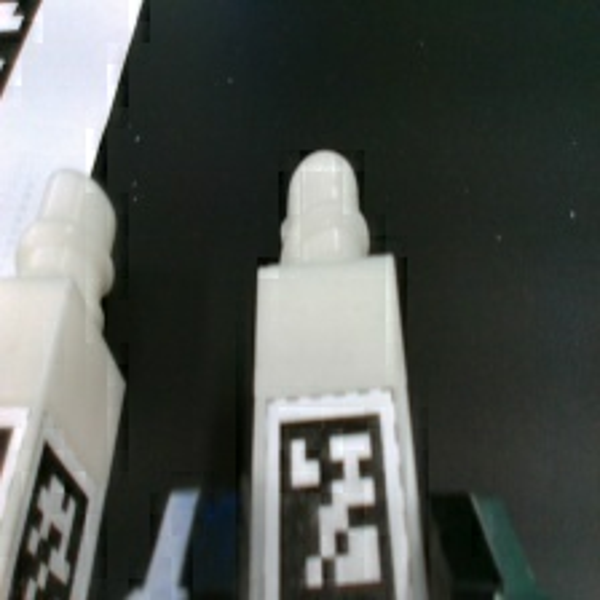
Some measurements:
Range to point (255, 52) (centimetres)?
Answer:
17.2 cm
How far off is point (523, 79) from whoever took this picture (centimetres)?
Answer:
15.6 cm
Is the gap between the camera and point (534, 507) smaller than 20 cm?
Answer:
yes
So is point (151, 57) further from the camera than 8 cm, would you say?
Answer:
yes
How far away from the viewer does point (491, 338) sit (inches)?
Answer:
4.7 in
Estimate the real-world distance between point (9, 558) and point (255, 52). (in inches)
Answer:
5.1 in
